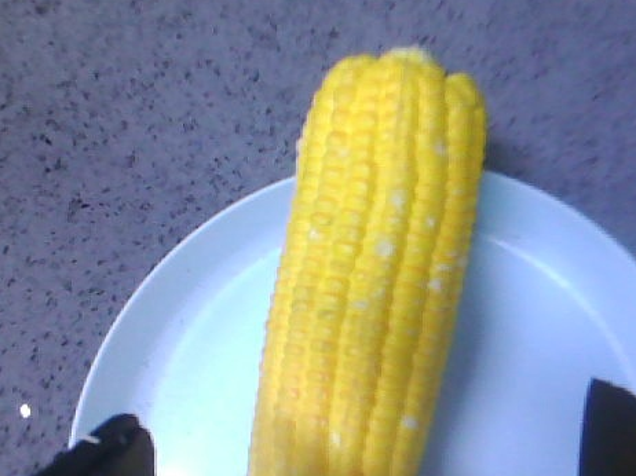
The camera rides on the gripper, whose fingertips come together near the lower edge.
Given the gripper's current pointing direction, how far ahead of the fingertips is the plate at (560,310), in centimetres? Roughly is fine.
9 centimeters.
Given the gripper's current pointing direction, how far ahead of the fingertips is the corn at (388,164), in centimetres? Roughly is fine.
7 centimeters.
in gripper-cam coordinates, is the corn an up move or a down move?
Up.
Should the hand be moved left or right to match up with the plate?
Right.
